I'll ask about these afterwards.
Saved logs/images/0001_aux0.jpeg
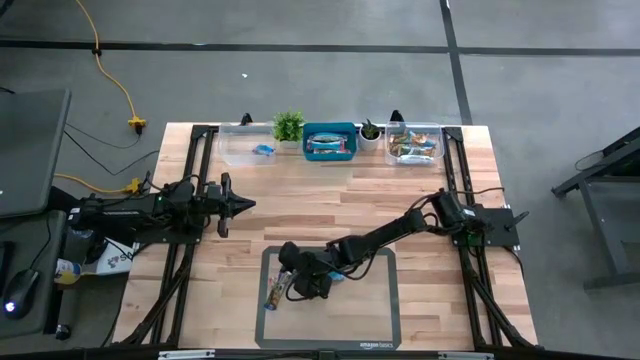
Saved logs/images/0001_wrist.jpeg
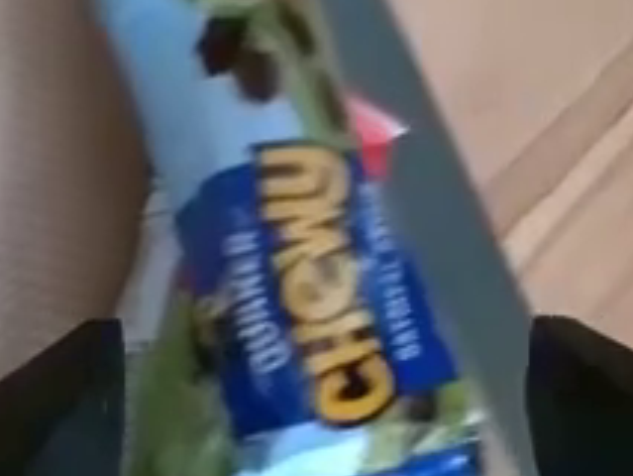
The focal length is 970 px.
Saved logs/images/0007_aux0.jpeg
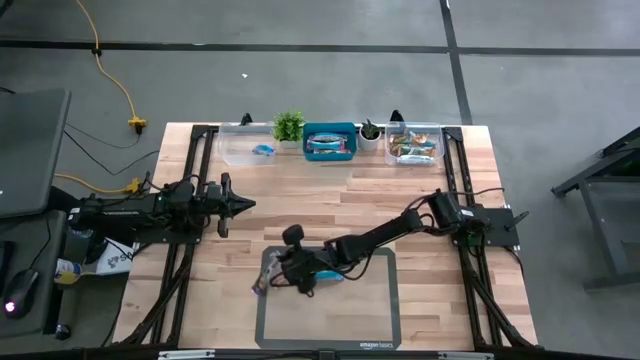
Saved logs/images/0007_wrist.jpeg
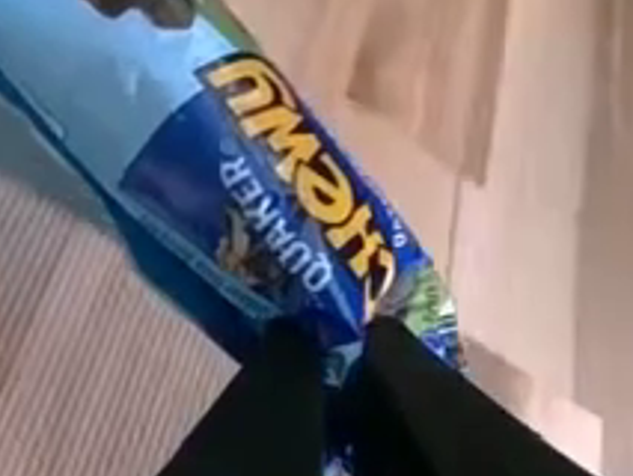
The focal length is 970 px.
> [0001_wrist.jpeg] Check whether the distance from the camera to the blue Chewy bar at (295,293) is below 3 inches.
No.
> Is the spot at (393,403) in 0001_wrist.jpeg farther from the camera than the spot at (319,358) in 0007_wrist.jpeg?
Yes.
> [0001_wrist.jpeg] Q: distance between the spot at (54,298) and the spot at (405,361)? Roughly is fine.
Roughly 2 inches.
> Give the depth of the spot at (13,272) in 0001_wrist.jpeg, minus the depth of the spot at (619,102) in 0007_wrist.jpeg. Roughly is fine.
-6 inches.
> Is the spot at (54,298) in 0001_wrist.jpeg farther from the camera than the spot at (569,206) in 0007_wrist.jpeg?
No.
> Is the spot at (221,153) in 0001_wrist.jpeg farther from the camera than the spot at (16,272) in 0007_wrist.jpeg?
No.
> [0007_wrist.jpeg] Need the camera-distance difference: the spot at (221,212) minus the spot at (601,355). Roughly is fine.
Roughly -6 inches.
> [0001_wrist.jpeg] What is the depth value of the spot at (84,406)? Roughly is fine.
Roughly 3 inches.
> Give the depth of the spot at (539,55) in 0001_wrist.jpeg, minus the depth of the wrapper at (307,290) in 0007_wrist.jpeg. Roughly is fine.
5 inches.
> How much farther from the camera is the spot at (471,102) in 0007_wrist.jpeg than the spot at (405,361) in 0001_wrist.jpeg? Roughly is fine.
5 inches.
